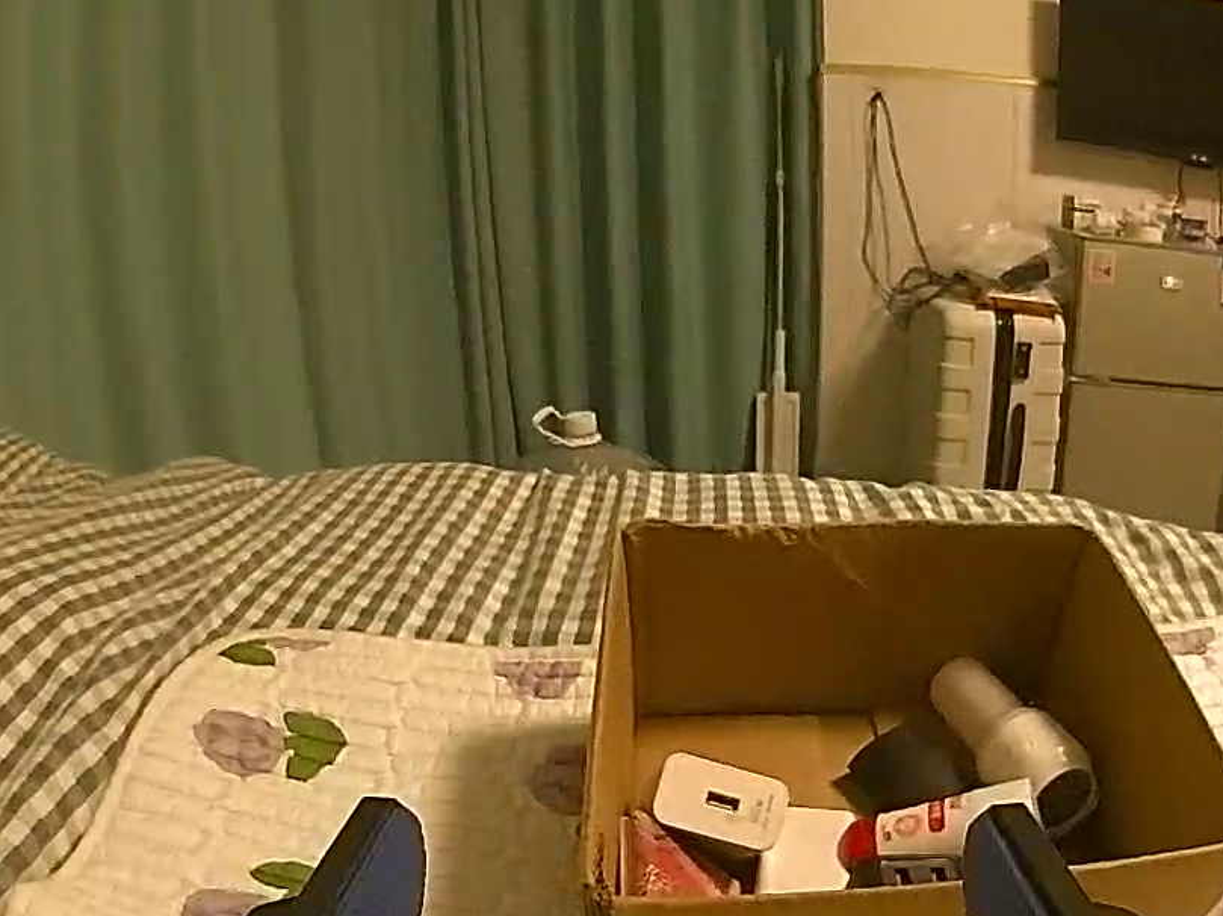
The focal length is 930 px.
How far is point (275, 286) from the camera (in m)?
1.45
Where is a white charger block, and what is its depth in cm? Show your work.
Position in the image: (718, 800)
Edge pixels: (658, 784), (781, 821)
Span in the image = √((781 - 658)² + (821 - 784)²) = 128 px
Physical span ≈ 4.9 cm
Depth = focal length · physical span / span in the image = 930 · 4.9 / 128 = 35.6 cm
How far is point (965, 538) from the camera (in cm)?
40.3
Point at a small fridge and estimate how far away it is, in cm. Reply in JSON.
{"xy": [1149, 384], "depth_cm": 177.6}
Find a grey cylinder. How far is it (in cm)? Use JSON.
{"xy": [1010, 726], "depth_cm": 37.8}
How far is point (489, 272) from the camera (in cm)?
226.4
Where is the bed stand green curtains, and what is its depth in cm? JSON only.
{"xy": [363, 68], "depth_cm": 165.8}
